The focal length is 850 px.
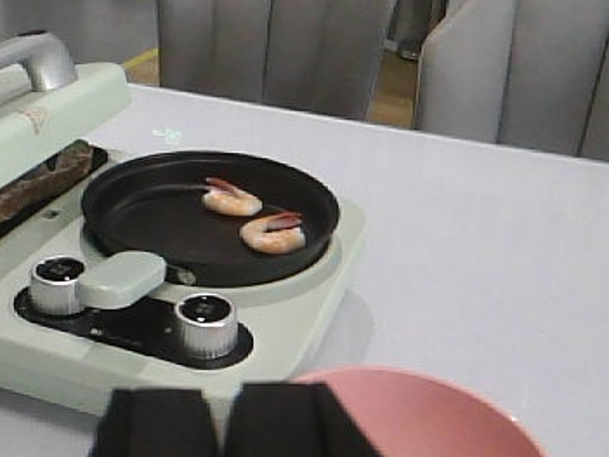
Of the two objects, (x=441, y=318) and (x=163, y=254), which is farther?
(x=441, y=318)

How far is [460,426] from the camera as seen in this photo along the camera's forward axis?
0.413 metres

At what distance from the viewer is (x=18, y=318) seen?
43.3 cm

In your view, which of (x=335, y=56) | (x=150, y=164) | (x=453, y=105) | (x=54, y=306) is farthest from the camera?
(x=335, y=56)

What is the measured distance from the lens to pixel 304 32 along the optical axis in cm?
180.7

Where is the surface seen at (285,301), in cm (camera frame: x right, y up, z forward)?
(-1.1, -4.1, 47.9)

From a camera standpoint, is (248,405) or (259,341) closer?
(248,405)

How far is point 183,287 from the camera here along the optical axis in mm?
477

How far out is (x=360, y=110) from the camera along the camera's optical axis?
178.9 centimetres

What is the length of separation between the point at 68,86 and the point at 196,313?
0.209m

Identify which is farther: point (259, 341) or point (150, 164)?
point (150, 164)

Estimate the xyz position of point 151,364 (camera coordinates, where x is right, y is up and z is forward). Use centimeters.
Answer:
(-7.4, -6.6, 41.1)

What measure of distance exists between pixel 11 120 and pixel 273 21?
1402mm

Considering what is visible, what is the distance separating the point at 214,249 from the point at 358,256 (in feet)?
0.308

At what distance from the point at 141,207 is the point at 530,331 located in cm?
27.2

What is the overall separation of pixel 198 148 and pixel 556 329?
382 mm

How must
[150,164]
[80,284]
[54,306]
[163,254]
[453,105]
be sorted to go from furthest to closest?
1. [453,105]
2. [150,164]
3. [163,254]
4. [54,306]
5. [80,284]

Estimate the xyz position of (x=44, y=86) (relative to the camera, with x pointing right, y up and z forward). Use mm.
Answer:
(-167, 92, 534)

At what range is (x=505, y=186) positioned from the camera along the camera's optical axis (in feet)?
2.661

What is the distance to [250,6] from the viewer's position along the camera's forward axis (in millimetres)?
1807

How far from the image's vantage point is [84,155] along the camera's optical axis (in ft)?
1.982

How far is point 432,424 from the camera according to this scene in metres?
0.417

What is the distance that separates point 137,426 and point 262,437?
0.048ft
